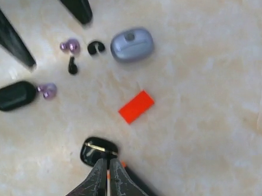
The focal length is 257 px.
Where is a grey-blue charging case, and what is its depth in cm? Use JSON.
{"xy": [132, 44], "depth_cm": 36.8}
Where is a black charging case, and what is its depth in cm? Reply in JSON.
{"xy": [14, 95], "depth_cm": 38.2}
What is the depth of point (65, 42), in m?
0.400
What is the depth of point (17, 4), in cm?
41.7
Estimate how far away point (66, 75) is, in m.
0.401
